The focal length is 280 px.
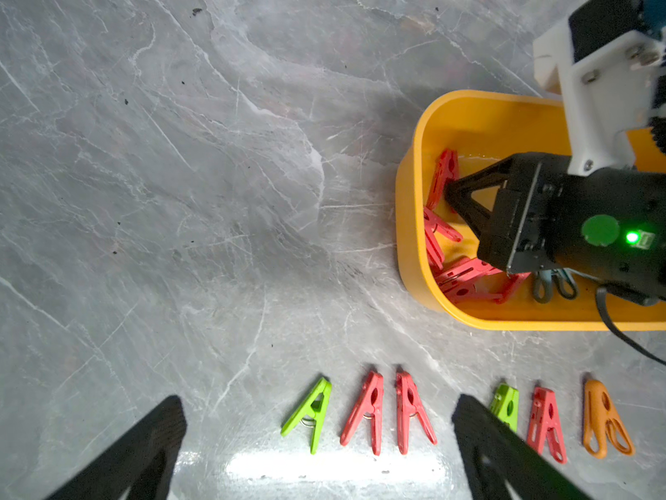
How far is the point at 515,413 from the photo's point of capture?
0.24 meters

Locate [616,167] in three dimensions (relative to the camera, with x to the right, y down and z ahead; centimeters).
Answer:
(15.4, -4.2, 15.7)

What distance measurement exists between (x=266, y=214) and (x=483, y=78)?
269 mm

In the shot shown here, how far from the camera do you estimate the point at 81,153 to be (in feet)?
0.72

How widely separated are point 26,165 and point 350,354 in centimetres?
29.4

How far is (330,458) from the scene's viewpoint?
0.710 ft

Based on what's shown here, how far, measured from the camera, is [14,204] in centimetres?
20.6

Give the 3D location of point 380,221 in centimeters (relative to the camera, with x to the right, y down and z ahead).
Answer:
(4.2, -2.4, 25.5)

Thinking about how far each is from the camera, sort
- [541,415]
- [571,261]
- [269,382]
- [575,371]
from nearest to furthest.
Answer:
[571,261] < [269,382] < [541,415] < [575,371]

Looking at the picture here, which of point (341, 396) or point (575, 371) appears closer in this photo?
point (341, 396)

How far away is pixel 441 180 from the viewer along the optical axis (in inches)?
9.96

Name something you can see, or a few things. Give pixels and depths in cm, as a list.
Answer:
- dark grey clothespin [547, 287]: 25.2 cm
- small green lamp [632, 236]: 12.2 cm

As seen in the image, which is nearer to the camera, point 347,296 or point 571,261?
point 571,261

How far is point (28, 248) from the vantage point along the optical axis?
0.20m

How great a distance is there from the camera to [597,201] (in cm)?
13.9

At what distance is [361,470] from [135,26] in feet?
1.32

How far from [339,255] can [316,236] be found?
25mm

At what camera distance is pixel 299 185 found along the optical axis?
0.25 metres
